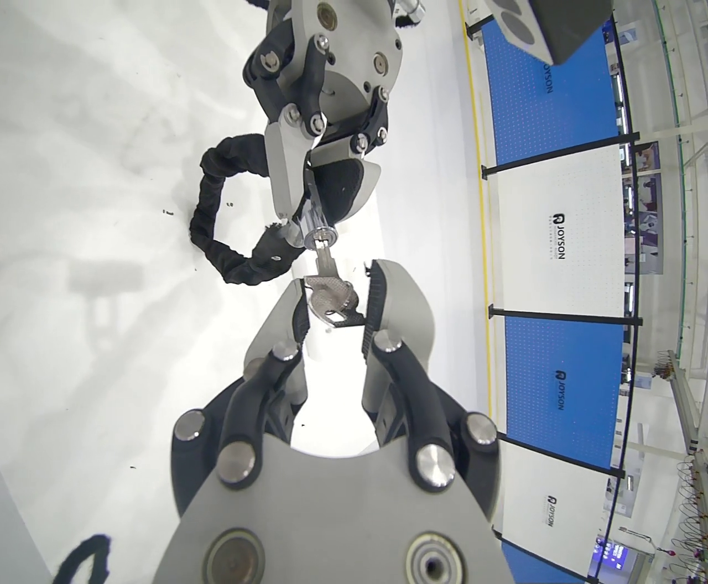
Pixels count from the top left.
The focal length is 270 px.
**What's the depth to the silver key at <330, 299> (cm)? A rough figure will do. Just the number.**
13

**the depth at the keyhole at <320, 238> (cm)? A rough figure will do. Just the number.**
14

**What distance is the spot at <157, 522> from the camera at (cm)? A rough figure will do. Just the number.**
32

